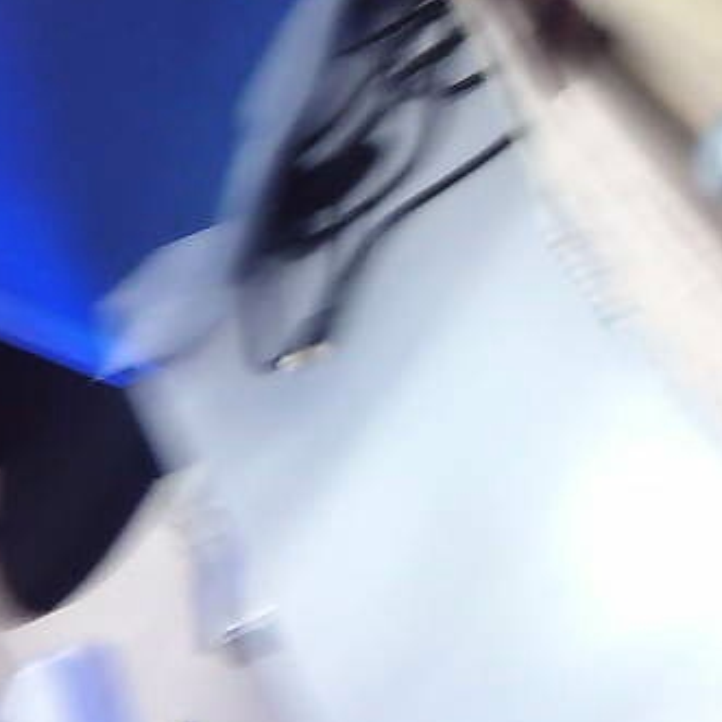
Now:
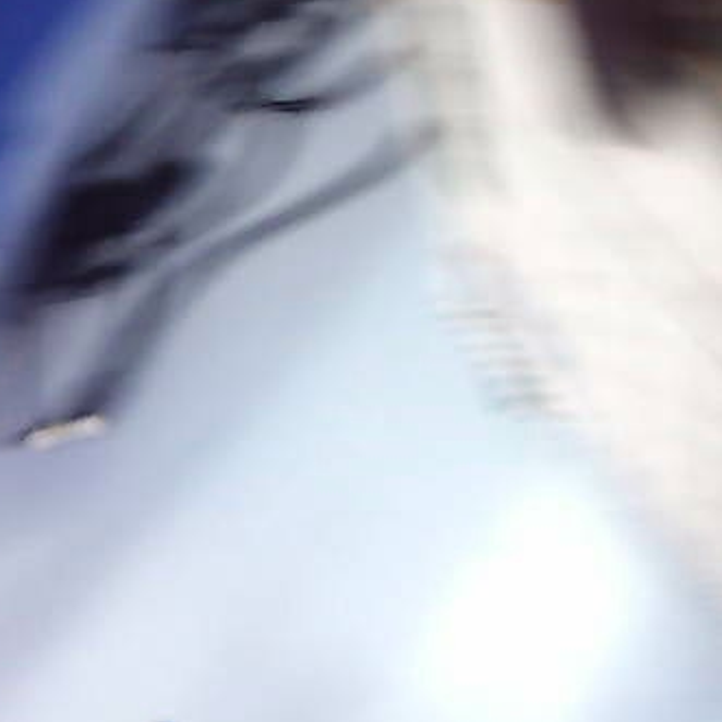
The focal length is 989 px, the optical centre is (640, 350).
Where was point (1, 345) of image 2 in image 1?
[254, 295]
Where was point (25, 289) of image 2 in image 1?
[266, 248]
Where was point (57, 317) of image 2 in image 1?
[293, 271]
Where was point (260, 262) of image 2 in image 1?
[433, 218]
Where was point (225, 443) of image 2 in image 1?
[413, 359]
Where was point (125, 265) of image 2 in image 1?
[340, 228]
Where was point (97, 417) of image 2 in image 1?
[327, 344]
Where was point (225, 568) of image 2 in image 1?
[416, 450]
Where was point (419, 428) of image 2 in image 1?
[547, 338]
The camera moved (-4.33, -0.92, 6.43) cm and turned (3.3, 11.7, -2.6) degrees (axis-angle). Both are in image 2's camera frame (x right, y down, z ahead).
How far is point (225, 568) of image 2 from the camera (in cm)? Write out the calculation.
Match in image 1: (416, 450)
Lens distortion: small
Without the rotation = (416, 450) rotated by (-3.3, -11.7, 2.6) degrees = (181, 502)
Parallax in y = 502 - 568 = -66 px
Pixels from centre = 502 - 350 = 152 px
Depth = (focal length × move down - pixels from centre × move ahead) / parallax = (989 × (-0.92) - 152 × 6.43) / (-66) = (-909.88 - 977.36) / (-66) = -1887.24 / (-66) = 28.6 cm
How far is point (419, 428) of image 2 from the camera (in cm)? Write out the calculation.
Match in image 1: (547, 338)
Lens distortion: small
Without the rotation = (547, 338) rotated by (-3.3, -11.7, 2.6) degrees = (335, 387)
Parallax in x = 335 - 419 = -84 px
Pixels from centre = 335 - 640 = -305 px
Depth = (focal length × move right - pixels from centre × move ahead) / parallax = (989 × (-4.33) - (-305) × 6.43) / (-84) = (-4282.37 - (-1961.15)) / (-84) = -2321.22 / (-84) = 27.6 cm
